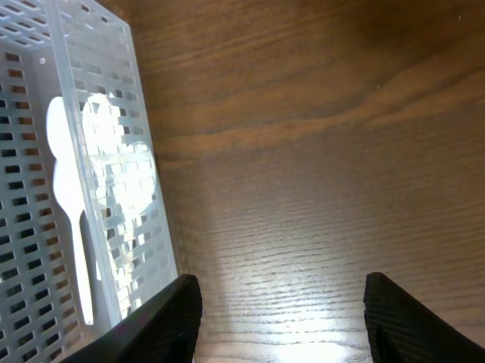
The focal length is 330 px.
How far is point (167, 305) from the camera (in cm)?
7.4
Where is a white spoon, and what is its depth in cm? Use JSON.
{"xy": [68, 188], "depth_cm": 29.1}
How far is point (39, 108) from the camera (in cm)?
29.0
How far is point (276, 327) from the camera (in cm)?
28.0
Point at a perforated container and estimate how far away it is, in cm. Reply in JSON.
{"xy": [59, 54], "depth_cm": 19.7}
